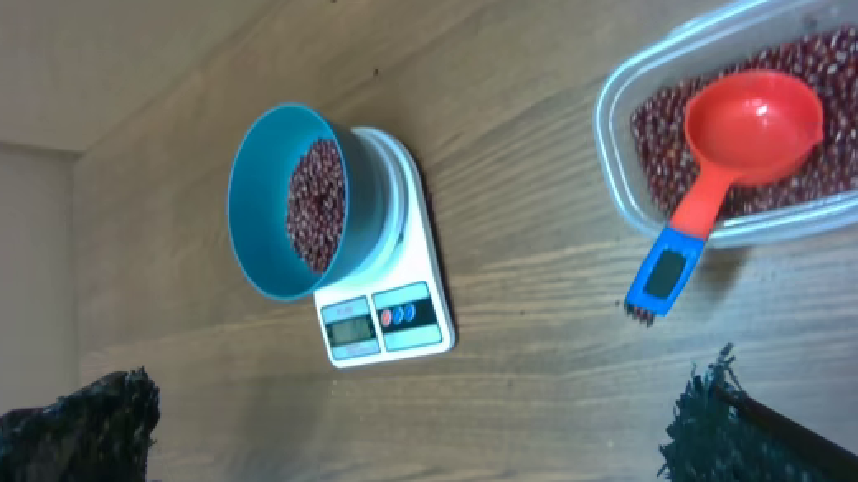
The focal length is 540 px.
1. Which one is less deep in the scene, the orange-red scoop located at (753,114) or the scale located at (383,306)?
orange-red scoop
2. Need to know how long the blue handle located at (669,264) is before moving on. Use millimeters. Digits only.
45
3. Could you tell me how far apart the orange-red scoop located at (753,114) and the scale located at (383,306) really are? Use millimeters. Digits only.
326
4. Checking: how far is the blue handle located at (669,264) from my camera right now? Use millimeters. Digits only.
277
